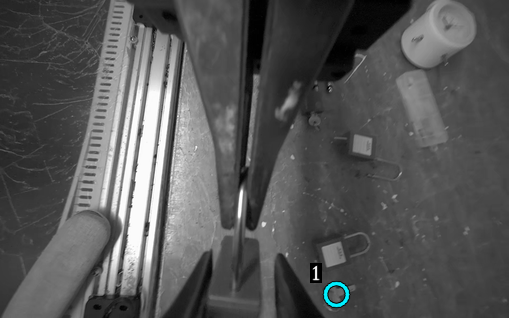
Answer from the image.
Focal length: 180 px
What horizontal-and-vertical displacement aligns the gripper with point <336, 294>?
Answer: 5.7 in right, 8.2 in down
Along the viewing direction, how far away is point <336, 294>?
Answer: About 10.8 in
